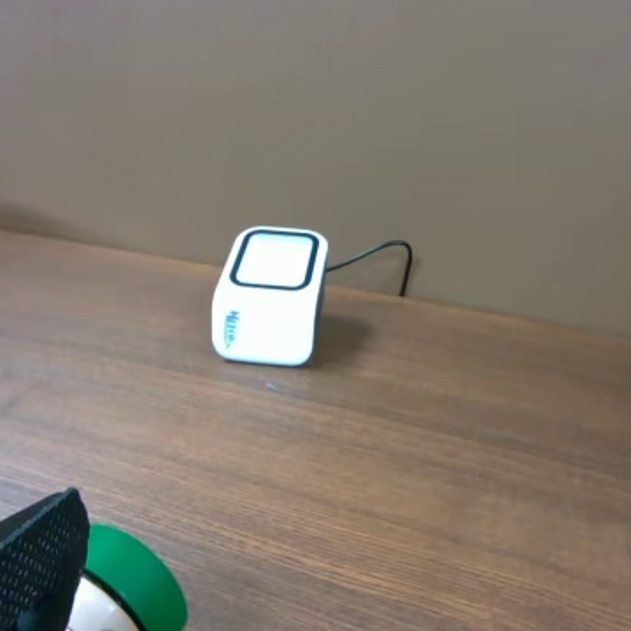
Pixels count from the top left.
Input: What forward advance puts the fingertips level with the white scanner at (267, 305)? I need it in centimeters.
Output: About 36.6 centimeters, forward only.
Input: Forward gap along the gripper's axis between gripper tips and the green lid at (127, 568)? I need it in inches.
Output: 3.6 inches forward.
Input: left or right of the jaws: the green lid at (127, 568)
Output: My answer: left.
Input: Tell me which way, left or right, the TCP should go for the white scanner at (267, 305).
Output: My answer: left.
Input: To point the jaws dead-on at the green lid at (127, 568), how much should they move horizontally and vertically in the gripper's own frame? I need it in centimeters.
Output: It's 9.5 centimeters left and 11.8 centimeters down in the gripper's frame.
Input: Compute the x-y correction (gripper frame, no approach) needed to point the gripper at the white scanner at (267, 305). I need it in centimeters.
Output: Shift 8.1 centimeters left and 12.2 centimeters down.
